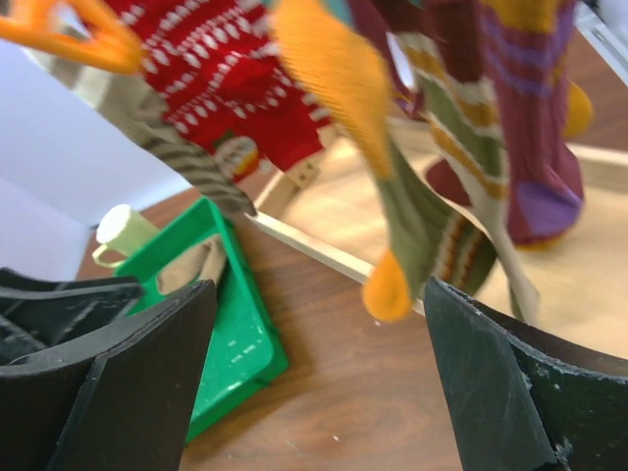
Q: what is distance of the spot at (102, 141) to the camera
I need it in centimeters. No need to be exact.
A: 79 centimeters
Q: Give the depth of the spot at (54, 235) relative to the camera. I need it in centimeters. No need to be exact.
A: 93 centimeters
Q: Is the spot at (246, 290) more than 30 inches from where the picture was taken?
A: No
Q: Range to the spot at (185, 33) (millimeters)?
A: 347 millimeters
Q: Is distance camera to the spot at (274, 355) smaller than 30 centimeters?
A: No
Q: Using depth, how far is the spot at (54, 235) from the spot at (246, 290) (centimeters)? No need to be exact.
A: 69 centimeters
